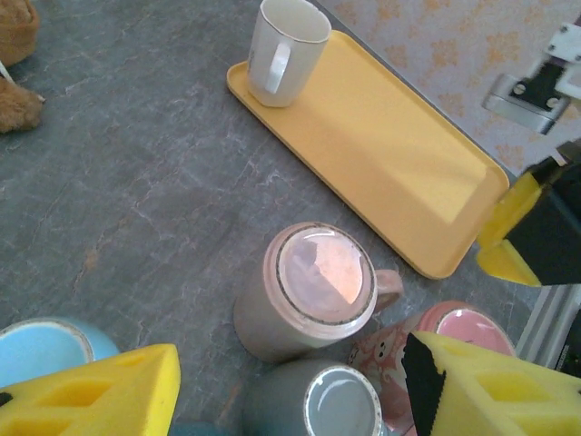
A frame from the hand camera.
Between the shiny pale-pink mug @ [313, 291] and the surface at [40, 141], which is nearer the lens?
The shiny pale-pink mug @ [313, 291], it seems.
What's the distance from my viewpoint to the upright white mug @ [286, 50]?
The camera is 37.5 cm from the upright white mug @ [286, 50].
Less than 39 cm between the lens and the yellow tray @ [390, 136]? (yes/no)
no
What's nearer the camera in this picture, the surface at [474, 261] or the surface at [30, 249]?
The nearer one is the surface at [30, 249].
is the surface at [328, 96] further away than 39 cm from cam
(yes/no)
yes
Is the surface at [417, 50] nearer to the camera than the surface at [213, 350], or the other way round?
The surface at [213, 350] is the nearer one.
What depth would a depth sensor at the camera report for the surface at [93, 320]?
28.8 cm from the camera.
